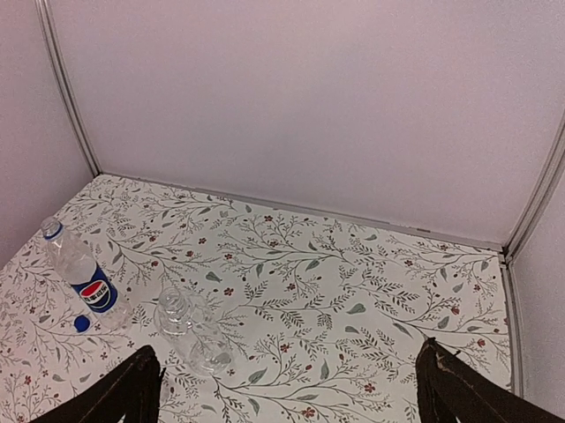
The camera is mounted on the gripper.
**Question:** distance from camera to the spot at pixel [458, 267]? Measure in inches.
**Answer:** From the lens, the spot at pixel [458, 267] is about 19.6 inches away.

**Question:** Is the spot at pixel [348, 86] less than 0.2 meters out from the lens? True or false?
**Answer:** False.

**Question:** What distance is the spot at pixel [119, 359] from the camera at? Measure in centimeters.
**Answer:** The camera is separated from the spot at pixel [119, 359] by 39.3 centimeters.

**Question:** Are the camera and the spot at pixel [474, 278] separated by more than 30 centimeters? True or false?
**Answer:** True.

